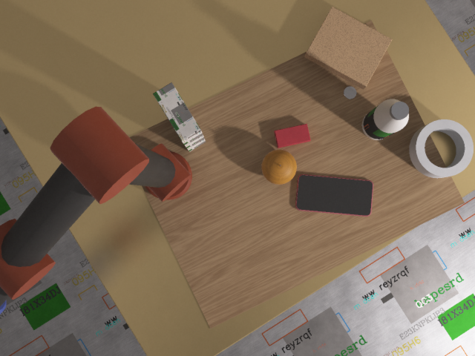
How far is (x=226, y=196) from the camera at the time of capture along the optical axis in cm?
125.8

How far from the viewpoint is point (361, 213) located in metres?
1.248

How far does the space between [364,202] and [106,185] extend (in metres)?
0.706

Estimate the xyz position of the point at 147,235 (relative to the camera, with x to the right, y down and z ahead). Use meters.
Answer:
(-0.175, 0.112, 1.255)

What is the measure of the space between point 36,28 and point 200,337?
0.688m

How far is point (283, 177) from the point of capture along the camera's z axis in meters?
1.206

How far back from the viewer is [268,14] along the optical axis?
1281 mm

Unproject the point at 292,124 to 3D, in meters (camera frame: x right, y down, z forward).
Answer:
(0.109, -0.104, 1.267)

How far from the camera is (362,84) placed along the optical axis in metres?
1.241

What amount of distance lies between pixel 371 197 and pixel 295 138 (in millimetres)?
188

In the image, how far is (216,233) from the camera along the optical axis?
4.113 feet

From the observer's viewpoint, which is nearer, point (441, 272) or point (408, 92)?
point (408, 92)

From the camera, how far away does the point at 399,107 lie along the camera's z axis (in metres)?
1.087

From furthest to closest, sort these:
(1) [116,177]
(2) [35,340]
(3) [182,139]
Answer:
(2) [35,340], (3) [182,139], (1) [116,177]

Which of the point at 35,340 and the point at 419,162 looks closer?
the point at 419,162

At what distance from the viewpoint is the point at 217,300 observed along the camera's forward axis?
1246mm

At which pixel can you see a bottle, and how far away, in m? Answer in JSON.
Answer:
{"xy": [385, 119], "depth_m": 1.120}

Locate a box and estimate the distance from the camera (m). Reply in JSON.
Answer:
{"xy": [348, 47], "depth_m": 1.245}

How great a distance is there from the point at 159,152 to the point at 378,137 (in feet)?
1.374
